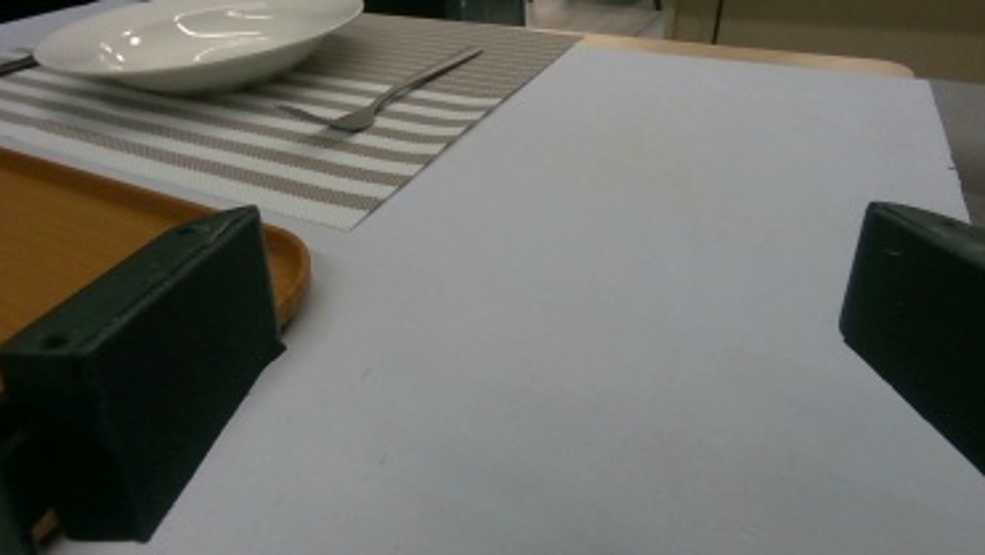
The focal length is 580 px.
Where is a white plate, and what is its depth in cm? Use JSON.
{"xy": [200, 43], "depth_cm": 45.5}
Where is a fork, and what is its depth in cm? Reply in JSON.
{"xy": [354, 120], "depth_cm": 33.6}
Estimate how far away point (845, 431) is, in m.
0.15
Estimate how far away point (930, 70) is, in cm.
129.2
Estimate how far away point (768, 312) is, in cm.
19.5
